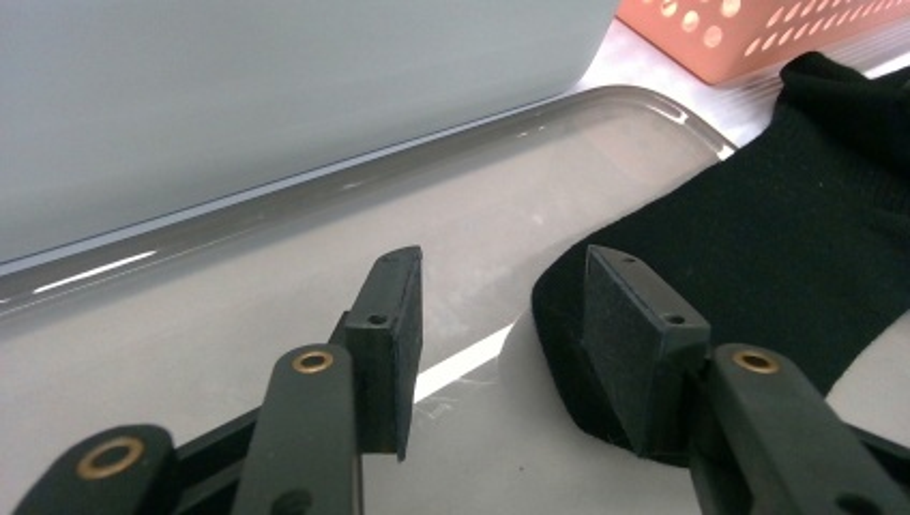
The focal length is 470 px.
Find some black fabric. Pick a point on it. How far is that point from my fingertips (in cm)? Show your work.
Where the fingertips would meet: at (495, 288), depth ≈ 11.4 cm
Black fabric: at (775, 239), depth ≈ 17.5 cm
Forward = object depth − fingertip depth = 17.5 − 11.4 = 6.1 cm
Right of the fingertips ≈ 11.2 cm
Down from the fingertips ≈ -1.4 cm
Total distance = √(forward² + right² + down²) = √(6.1² + 11.2² + (-1.4)²) = 12.8 cm
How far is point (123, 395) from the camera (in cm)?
11.8
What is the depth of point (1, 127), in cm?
10.3
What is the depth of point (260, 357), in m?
0.129
